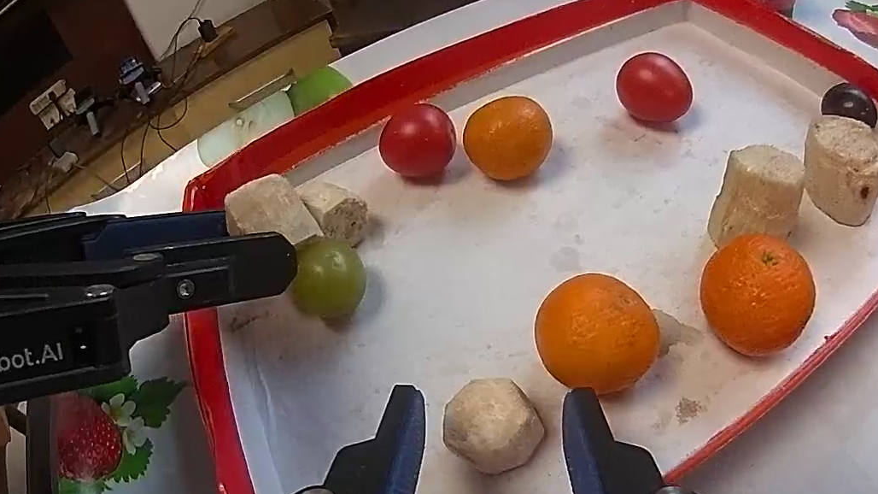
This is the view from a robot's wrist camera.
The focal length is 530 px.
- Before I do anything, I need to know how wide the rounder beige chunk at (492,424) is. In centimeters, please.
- ~2.6 cm
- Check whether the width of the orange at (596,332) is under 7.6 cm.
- Yes
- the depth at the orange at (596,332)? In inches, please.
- ~5.2 in
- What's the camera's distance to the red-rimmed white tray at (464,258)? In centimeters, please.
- ~19.3 cm
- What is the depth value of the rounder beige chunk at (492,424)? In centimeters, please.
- ~13.2 cm
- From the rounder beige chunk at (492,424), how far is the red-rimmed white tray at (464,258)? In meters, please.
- ~0.075 m
